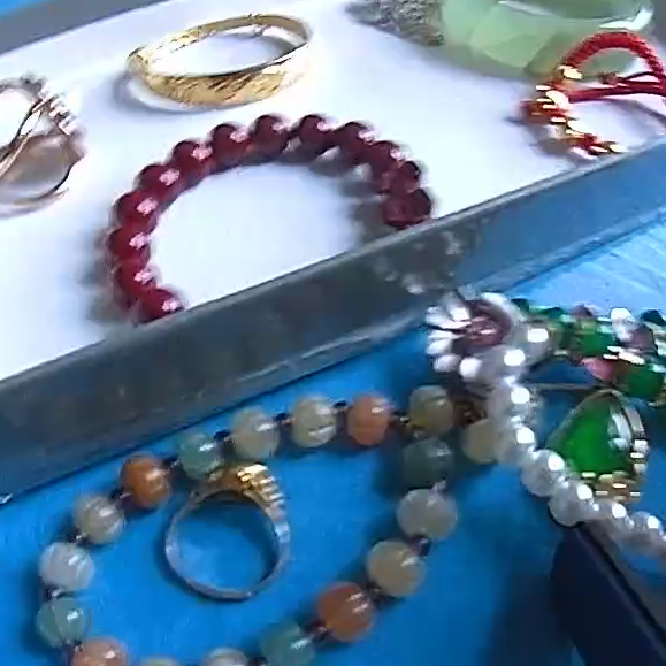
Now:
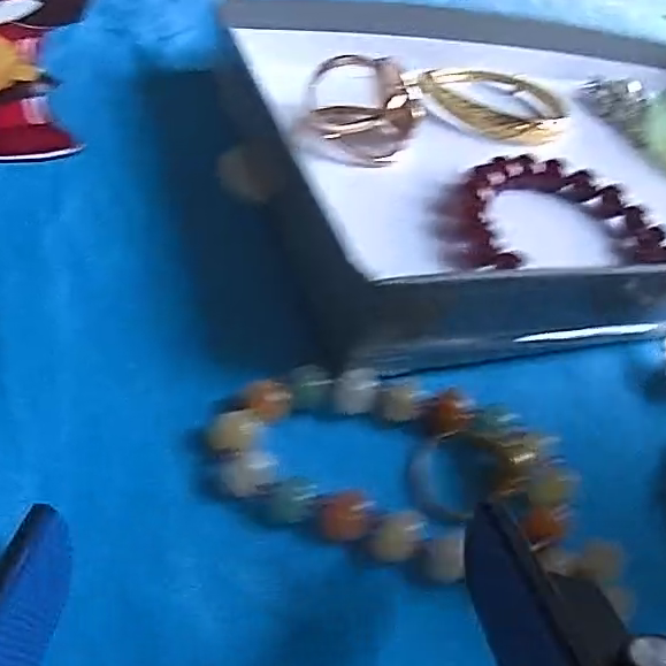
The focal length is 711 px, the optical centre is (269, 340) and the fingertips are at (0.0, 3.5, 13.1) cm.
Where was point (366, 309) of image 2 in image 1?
out of view
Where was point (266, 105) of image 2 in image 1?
out of view
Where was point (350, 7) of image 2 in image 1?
[41, 11]
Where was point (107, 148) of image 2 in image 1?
out of view
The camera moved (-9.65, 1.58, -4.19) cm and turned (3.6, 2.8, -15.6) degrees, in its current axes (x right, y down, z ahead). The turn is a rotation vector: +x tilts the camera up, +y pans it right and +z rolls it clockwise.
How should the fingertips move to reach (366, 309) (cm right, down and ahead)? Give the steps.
Match in image 1: out of view, so can't triangulate
Estimated depth ≈ 14.8 cm
Right of the camera = (x - centre x) · depth / focal length = (366 - 269) · 14.8 / 711 = 2.0 cm
Down from the camera = (y - centre y) · depth / focal length = (309 - 340) · 14.8 / 711 = -0.6 cm
Offset = (right, down, depth) - fingertips = (2.0, -0.6, 14.8) - (0.0, 3.5, 13.1) = (2.0, -4.1, 1.7) cm
Between the fingers? no
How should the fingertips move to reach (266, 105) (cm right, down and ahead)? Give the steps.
Match in image 1: out of view, so can't triangulate
Estimated depth ≈ 19.4 cm
Right of the camera ≈ -0.1 cm
Down from the camera ≈ -6.7 cm
Offset = (right, down, depth) - fingertips = (-0.1, -6.7, 19.4) - (0.0, 3.5, 13.1) = (-0.1, -10.2, 6.3) cm
Between the fingers? no
